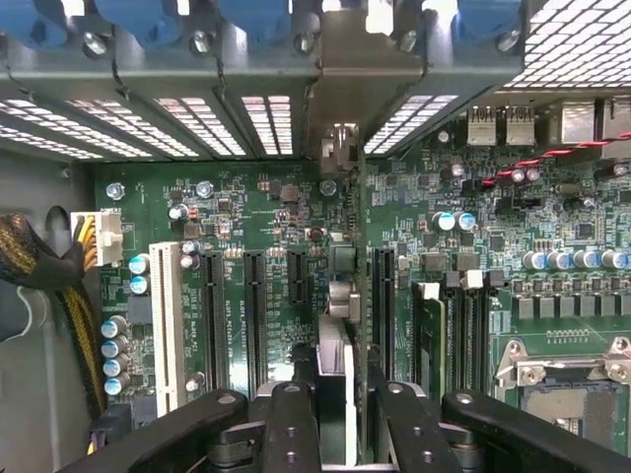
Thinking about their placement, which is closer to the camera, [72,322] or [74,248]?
[74,248]

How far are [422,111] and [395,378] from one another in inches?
5.24

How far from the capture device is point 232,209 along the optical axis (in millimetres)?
184

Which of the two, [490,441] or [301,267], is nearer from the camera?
[490,441]

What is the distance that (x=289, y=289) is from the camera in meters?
0.183

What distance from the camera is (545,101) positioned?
16.0cm

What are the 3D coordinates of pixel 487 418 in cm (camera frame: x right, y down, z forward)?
(4.2, 4.3, 9.3)

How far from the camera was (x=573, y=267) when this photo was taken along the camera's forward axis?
7.58 inches

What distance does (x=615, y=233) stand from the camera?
7.57 inches

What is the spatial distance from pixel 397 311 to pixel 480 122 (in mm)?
95

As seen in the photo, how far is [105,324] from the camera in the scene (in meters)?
0.177

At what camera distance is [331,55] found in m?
0.077

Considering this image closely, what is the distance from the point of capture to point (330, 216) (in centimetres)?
18.6

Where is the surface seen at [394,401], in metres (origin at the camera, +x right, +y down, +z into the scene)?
(0.021, 0.041, 0.100)

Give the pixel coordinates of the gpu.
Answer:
(339, 295)

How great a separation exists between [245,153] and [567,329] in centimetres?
17.9

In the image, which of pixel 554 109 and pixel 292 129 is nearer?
pixel 292 129

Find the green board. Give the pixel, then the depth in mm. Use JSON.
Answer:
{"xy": [265, 213], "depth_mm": 185}

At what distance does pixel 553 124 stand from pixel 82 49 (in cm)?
17.5
